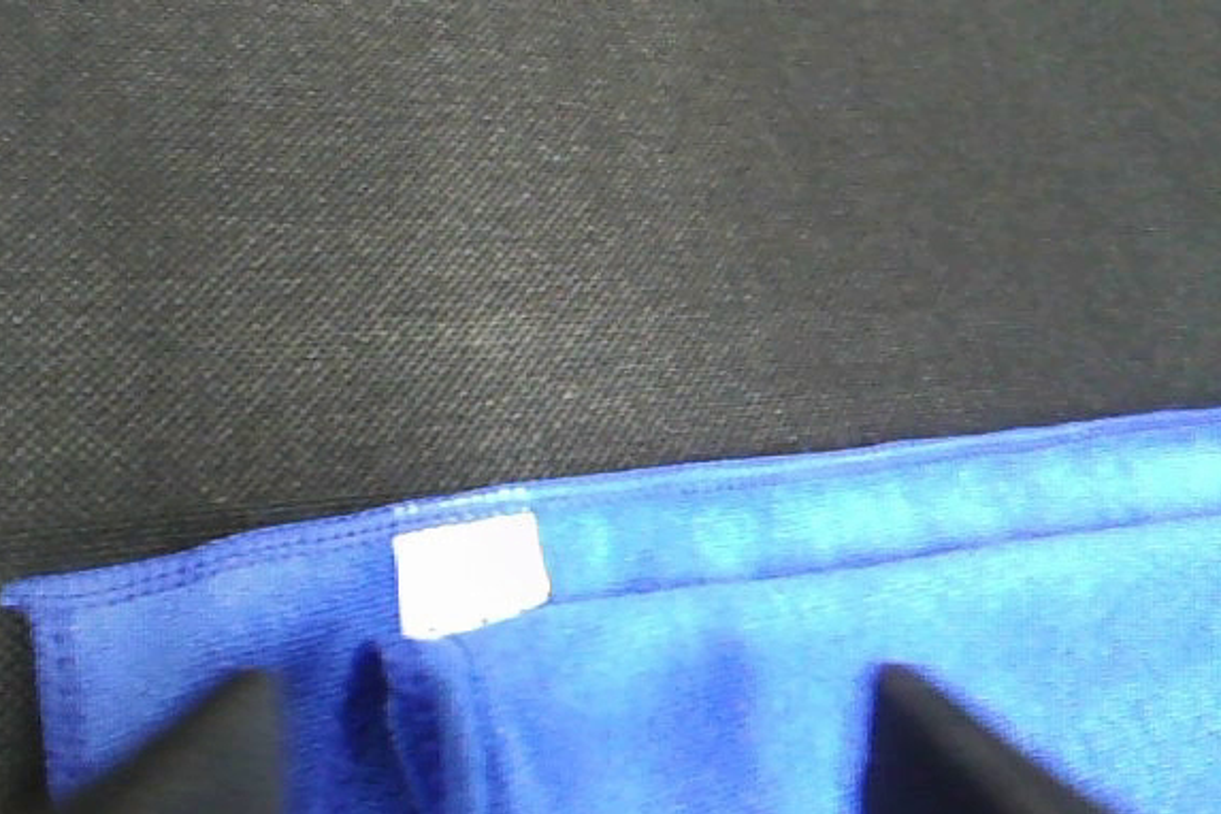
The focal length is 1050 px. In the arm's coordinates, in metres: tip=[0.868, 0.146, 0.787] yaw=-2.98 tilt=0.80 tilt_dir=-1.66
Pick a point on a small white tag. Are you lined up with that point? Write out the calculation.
Small white tag: pixel (442, 574)
Where the gripper would land if lowered straight down: (487, 785)
Gap right in the picture ≈ -0.009 m
Gap up in the picture ≈ 0.032 m
Picture right, in the arm's axes = (cos(yaw), sin(yaw)) = (cos(-2.98), sin(-2.98)) = (-0.987, -0.161)
Picture up, in the arm's axes = (-sin(yaw), cos(yaw)) = (0.161, -0.987)
Move = gap right × picture right + gap up × picture up = -0.009 × (-0.987, -0.161) + 0.032 × (0.161, -0.987) = (0.014, -0.030) m
New position = tip + move = (0.868, 0.146) + (0.014, -0.030) = (0.882, 0.116) m
Distance to move = √(0.014² + (-0.030)²) = 0.033 m
Lined up (within 0.02 m)? 0.033 ≥ 0.02, so no
